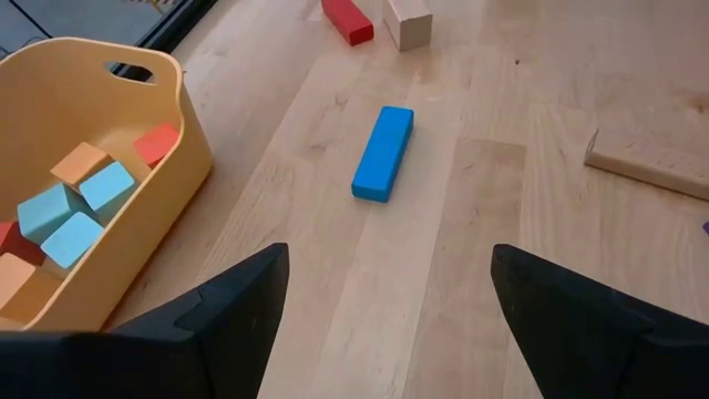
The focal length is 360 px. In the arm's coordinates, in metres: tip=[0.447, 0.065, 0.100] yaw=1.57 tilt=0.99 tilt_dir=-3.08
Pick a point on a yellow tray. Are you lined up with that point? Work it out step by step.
Yellow tray: at (70, 104)
Spot straight below the gripper: (394, 352)
Error right in the picture ≈ -0.238 m
Error up in the picture ≈ 0.174 m
Picture right, in the arm's axes = (cos(yaw), sin(yaw)) = (cos(1.57), sin(1.57)) = (0.001, 1.000)
Picture up, in the arm's axes = (-sin(yaw), cos(yaw)) = (-1.000, 0.001)
Move = error right * picture right + error up * picture up = -0.238 * (0.001, 1.000) + 0.174 * (-1.000, 0.001) = (-0.174, -0.238) m
Target = tip + move = (0.447, 0.065) + (-0.174, -0.238) = (0.273, -0.173) m
Distance to move = sqrt((-0.174)^2 + (-0.238)^2) = 0.295 m
Lined up (within 0.02 m)? 0.295 >= 0.02, so no
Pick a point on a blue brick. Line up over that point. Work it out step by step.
Blue brick: at (374, 176)
Spot straight below the gripper: (394, 352)
Error right in the picture ≈ -0.006 m
Error up in the picture ≈ 0.106 m
Picture right, in the arm's axes = (cos(yaw), sin(yaw)) = (cos(1.57), sin(1.57)) = (0.001, 1.000)
Picture up, in the arm's axes = (-sin(yaw), cos(yaw)) = (-1.000, 0.001)
Move = error right * picture right + error up * picture up = -0.006 * (0.001, 1.000) + 0.106 * (-1.000, 0.001) = (-0.106, -0.006) m
Target = tip + move = (0.447, 0.065) + (-0.106, -0.006) = (0.341, 0.059) m
Distance to move = sqrt((-0.106)^2 + (-0.006)^2) = 0.106 m
Lined up to begin with (within 0.02 m)? 0.106 >= 0.02, so no
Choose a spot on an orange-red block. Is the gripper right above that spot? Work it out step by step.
Orange-red block: at (26, 247)
Spot straight below the gripper: (394, 352)
Error right in the picture ≈ -0.234 m
Error up in the picture ≈ 0.064 m
Picture right, in the arm's axes = (cos(yaw), sin(yaw)) = (cos(1.57), sin(1.57)) = (0.001, 1.000)
Picture up, in the arm's axes = (-sin(yaw), cos(yaw)) = (-1.000, 0.001)
Move = error right * picture right + error up * picture up = -0.234 * (0.001, 1.000) + 0.064 * (-1.000, 0.001) = (-0.064, -0.234) m
Target = tip + move = (0.447, 0.065) + (-0.064, -0.234) = (0.383, -0.169) m
Distance to move = sqrt((-0.064)^2 + (-0.234)^2) = 0.243 m
Lined up (within 0.02 m)? 0.243 >= 0.02, so no
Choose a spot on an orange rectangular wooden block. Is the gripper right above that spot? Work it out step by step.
Orange rectangular wooden block: at (156, 143)
Spot straight below the gripper: (394, 352)
Error right in the picture ≈ -0.157 m
Error up in the picture ≈ 0.132 m
Picture right, in the arm's axes = (cos(yaw), sin(yaw)) = (cos(1.57), sin(1.57)) = (0.001, 1.000)
Picture up, in the arm's axes = (-sin(yaw), cos(yaw)) = (-1.000, 0.001)
Move = error right * picture right + error up * picture up = -0.157 * (0.001, 1.000) + 0.132 * (-1.000, 0.001) = (-0.132, -0.157) m
Target = tip + move = (0.447, 0.065) + (-0.132, -0.157) = (0.315, -0.092) m
Distance to move = sqrt((-0.132)^2 + (-0.157)^2) = 0.205 m
Lined up (within 0.02 m)? 0.205 >= 0.02, so no
